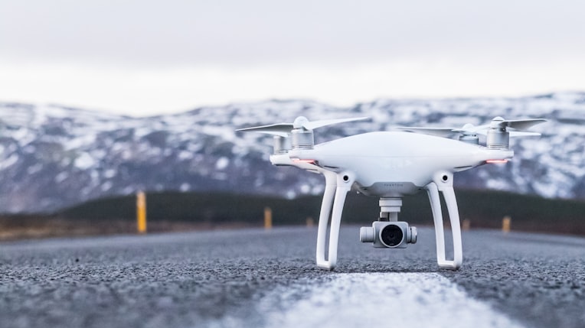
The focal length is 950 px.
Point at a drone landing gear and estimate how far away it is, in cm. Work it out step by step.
Location: (388, 214)
Opposite edges: (319, 215), (459, 222)
Size in the image = sqrt((459 - 319)^2 + (222 - 215)^2) = 140 px
True size: about 17.5 cm
Distance from the camera = focal length * true size / size in the image = 950 * 17.5 / 140 = 118.8 cm
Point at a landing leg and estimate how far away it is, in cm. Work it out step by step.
Location: (337, 207)
Opposite edges: (324, 267), (338, 174)
Size in the image = sqrt((338 - 324)^2 + (267 - 174)^2) = 94 px
True size: about 11.7 cm
Distance from the camera = focal length * true size / size in the image = 950 * 11.7 / 94 = 118.2 cm
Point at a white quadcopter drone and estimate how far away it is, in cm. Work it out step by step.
Location: (390, 174)
Opposite edges: (276, 165), (537, 135)
Size in the image = sqrt((537 - 276)^2 + (165 - 135)^2) = 263 px
True size: about 32.1 cm
Distance from the camera = focal length * true size / size in the image = 950 * 32.1 / 263 = 116.0 cm
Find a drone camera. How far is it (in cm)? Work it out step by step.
Location: (389, 234)
Opposite edges: (359, 234), (416, 235)
Size in the image = sqrt((416 - 359)^2 + (235 - 234)^2) = 57 px
True size: about 7.2 cm
Distance from the camera = focal length * true size / size in the image = 950 * 7.2 / 57 = 120.0 cm
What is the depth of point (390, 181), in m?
1.152
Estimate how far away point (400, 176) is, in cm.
115.0
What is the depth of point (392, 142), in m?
1.156
